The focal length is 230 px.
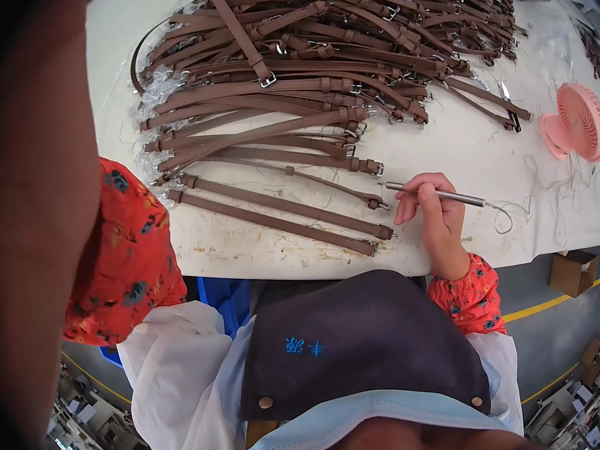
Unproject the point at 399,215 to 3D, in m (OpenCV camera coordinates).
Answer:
(0.122, -0.012, 0.269)

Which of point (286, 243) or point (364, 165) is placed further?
point (286, 243)

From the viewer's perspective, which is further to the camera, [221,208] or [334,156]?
[221,208]

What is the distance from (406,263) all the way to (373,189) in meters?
0.12

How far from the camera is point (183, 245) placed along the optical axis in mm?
355

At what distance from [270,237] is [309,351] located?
0.590 ft

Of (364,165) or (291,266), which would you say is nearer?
(364,165)

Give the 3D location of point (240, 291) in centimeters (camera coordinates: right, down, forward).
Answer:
(-22.3, 24.4, 82.8)

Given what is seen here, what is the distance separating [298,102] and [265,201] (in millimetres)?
148

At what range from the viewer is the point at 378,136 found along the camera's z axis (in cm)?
30.6

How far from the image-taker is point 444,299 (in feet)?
0.91

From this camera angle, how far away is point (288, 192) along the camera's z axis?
12.97 inches

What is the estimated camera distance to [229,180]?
0.34m

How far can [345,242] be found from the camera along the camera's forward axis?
31.8 centimetres

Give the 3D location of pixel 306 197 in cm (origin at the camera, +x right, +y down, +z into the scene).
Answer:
(0.8, -3.8, 32.8)

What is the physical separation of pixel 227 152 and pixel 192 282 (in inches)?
17.12

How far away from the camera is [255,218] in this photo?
339 millimetres

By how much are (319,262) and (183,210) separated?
0.23 metres

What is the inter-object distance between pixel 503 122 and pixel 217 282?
83.8cm

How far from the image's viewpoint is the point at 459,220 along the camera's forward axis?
220 mm

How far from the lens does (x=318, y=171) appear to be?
0.32 metres
